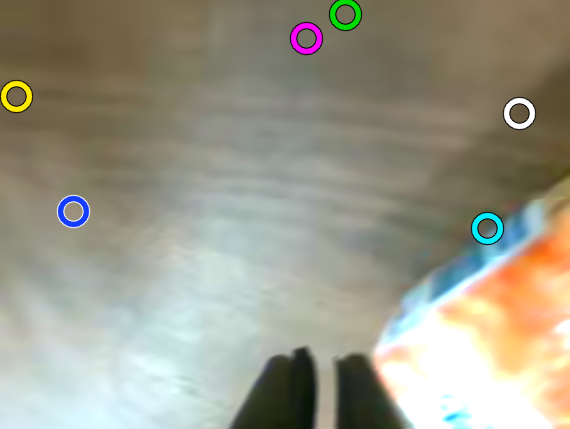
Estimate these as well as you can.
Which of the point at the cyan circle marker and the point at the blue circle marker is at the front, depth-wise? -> the point at the cyan circle marker
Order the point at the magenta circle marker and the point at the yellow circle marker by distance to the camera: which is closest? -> the point at the magenta circle marker
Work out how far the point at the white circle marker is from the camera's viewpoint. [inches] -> 4.6 in
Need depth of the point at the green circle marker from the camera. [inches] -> 5.1 in
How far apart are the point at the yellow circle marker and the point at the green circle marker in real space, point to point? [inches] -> 4.7 in
